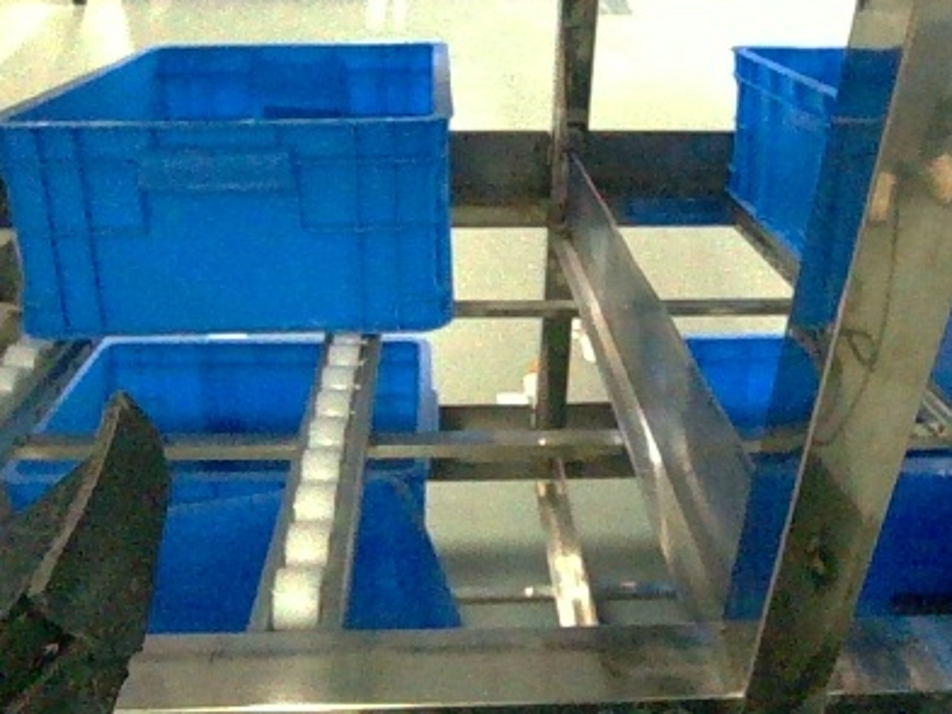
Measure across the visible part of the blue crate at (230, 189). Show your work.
Physical span: about 30.0 cm
Edge pixels: (11, 194), (450, 185)
Apparent span = sqrt((450 - 11)^2 + (194 - 185)^2) = 439 px
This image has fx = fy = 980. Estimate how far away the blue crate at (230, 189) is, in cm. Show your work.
Depth = focal length * physical span / apparent span = 980 * 30.0 / 439 = 67.0 cm
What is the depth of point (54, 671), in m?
0.078
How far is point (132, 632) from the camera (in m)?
0.092
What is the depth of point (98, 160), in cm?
65.7
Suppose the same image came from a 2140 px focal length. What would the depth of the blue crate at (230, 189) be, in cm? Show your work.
Depth = focal length * physical span / apparent span = 2140 * 30.0 / 439 = 146.2 cm
